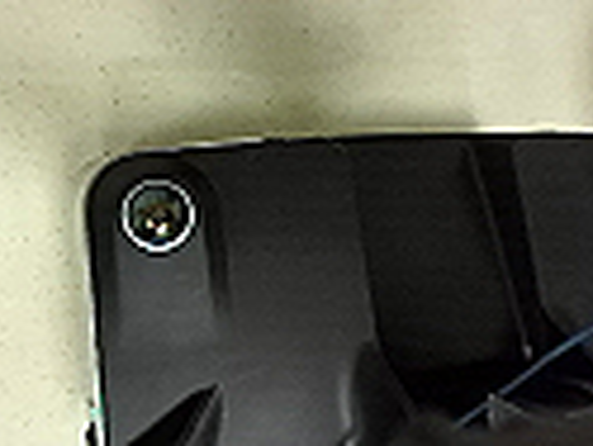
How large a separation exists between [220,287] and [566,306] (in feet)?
1.199

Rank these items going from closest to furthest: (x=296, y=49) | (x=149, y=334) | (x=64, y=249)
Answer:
1. (x=149, y=334)
2. (x=64, y=249)
3. (x=296, y=49)

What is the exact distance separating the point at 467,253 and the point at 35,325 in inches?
21.16

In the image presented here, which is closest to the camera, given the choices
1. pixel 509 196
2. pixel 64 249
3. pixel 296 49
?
pixel 509 196

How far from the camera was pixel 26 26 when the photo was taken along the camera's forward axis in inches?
21.80

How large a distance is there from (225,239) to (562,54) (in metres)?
0.883

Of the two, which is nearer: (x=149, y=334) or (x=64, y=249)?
(x=149, y=334)

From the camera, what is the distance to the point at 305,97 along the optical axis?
68.8 centimetres

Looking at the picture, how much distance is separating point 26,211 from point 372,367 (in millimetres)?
473

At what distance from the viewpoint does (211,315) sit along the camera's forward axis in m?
0.343

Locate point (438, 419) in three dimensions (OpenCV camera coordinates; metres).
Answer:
(0.109, 0.151, 0.332)

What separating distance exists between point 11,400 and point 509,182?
655 mm

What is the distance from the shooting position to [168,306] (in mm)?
333

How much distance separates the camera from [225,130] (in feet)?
2.099

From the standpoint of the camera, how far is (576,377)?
15.88 inches

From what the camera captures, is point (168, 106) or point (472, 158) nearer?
point (472, 158)

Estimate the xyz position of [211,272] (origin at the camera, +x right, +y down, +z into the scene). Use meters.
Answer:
(-0.069, 0.040, 0.346)

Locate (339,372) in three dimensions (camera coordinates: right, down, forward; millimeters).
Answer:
(36, 127, 366)

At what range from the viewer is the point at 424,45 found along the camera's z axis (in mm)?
771

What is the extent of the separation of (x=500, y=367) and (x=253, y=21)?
1.884 ft

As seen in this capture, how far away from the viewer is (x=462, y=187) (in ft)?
1.600

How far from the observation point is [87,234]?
1.034ft

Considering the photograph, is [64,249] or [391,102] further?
[391,102]
